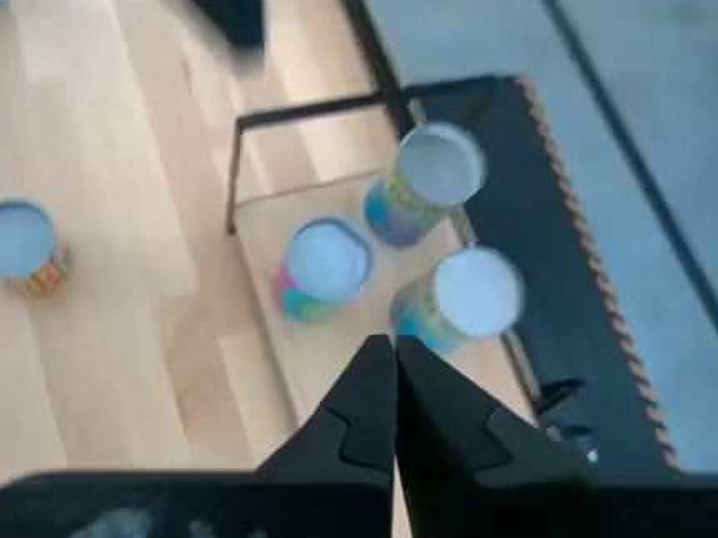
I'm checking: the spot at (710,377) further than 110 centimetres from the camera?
Yes
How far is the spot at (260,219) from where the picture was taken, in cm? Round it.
47 centimetres
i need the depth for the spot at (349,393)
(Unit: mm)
77 millimetres
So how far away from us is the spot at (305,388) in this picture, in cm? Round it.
44 centimetres
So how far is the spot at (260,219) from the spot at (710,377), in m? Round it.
1.71 metres
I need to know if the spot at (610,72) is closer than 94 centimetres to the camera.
No
